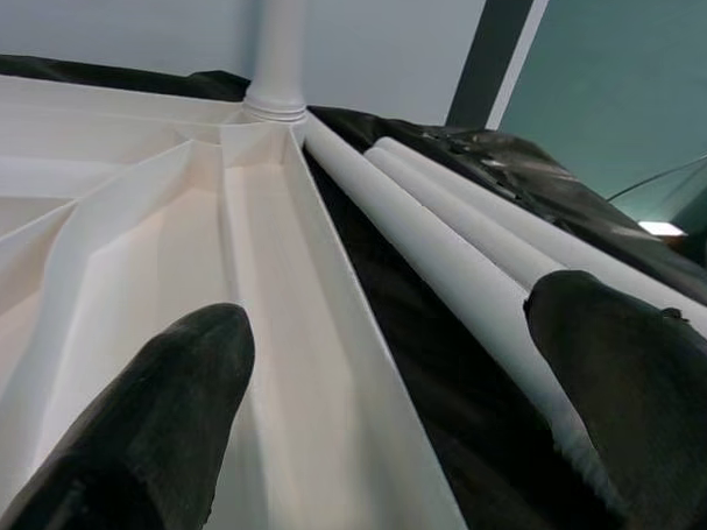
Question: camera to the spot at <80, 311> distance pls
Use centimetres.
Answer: 19.3 centimetres.

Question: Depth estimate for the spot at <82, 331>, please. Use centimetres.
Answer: 18.4 centimetres.

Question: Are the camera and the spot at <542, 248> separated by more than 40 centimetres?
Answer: No.

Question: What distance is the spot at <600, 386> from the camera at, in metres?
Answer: 0.078 metres.

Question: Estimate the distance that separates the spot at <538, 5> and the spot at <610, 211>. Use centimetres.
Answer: 39.9 centimetres.

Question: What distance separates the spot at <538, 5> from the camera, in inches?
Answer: 28.3 inches.

